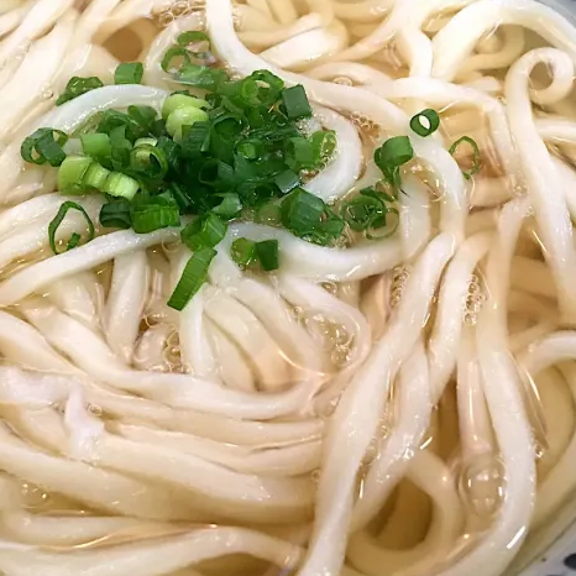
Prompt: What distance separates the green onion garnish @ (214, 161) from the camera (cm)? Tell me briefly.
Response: Roughly 24.0 centimeters.

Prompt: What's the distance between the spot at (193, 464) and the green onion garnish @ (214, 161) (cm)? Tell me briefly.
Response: Best guess: 5.9 centimeters.

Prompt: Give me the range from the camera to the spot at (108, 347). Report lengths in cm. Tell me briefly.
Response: Estimated at 24.0 centimeters.

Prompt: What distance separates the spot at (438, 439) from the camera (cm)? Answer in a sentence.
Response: Its depth is about 23.4 centimeters.

